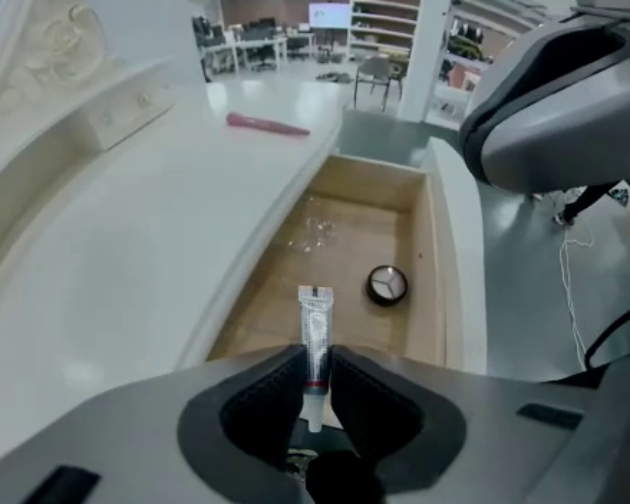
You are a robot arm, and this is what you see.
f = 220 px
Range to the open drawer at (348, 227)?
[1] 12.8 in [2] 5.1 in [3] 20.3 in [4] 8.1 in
1

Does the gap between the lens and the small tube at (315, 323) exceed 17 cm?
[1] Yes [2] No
2

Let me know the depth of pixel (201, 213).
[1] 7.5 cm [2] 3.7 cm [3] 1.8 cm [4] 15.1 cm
4

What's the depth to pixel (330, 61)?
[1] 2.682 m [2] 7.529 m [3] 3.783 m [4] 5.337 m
3

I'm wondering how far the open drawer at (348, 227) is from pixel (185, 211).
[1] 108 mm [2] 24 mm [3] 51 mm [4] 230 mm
4

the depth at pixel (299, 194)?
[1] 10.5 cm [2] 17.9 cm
2

